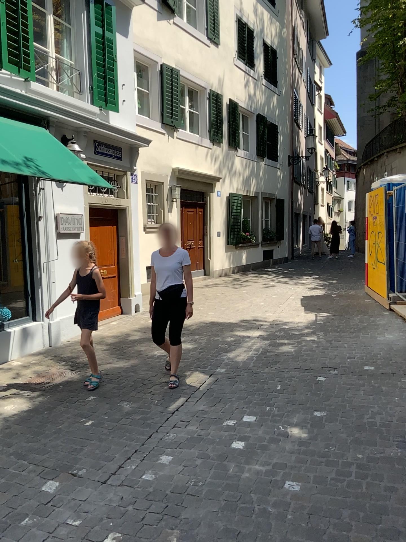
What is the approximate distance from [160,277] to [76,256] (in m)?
0.87

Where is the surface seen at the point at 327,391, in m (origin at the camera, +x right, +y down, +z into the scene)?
(1.13, 1.11, 4.11)

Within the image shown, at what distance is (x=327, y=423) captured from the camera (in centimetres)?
347

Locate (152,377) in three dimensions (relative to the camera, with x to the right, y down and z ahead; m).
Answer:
(-0.54, 1.12, 4.72)

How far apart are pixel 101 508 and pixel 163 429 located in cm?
99

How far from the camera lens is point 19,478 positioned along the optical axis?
9.44 feet

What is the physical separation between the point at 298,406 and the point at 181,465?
1.27 m

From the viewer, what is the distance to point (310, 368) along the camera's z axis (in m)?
4.77

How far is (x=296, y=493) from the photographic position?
2.62 metres

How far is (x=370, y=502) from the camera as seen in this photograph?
8.22 feet

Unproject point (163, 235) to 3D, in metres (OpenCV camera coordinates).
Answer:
(-0.41, -0.34, 4.50)

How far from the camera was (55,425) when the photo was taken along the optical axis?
3598 millimetres

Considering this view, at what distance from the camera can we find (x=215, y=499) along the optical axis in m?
2.60

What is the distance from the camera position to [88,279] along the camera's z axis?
174 inches

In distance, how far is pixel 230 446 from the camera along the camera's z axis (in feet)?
10.5
